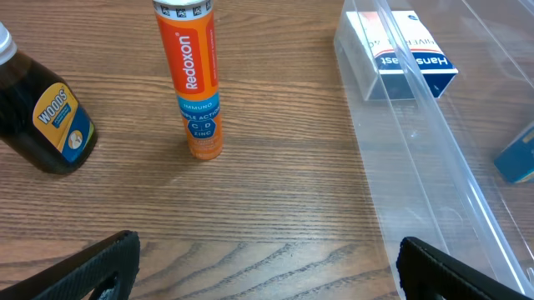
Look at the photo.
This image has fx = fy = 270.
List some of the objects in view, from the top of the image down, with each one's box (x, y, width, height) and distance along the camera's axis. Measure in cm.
- orange Redoxon tube: [154, 0, 69, 160], 12.5 cm
- brown medicine bottle: [0, 22, 97, 152], 16.5 cm

